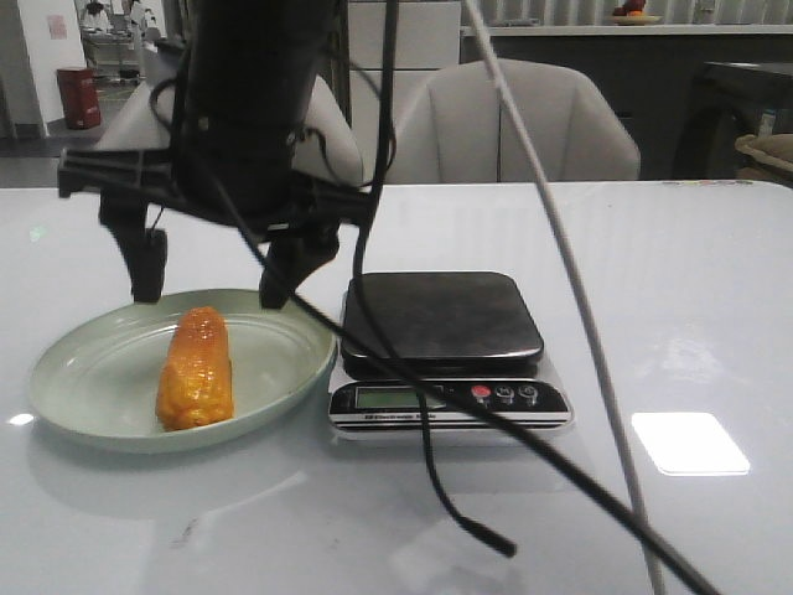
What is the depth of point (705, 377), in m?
0.439
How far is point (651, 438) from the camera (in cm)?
38.0
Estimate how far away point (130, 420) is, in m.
0.385
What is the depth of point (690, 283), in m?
0.599
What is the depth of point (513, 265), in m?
0.642
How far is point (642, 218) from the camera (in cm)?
79.7
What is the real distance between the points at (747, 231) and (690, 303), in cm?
26.6
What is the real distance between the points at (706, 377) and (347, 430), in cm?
26.8
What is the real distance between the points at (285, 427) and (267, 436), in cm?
1.4
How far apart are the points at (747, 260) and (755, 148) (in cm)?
126.1
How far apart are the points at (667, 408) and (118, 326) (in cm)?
40.3
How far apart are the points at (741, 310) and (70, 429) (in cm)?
53.4
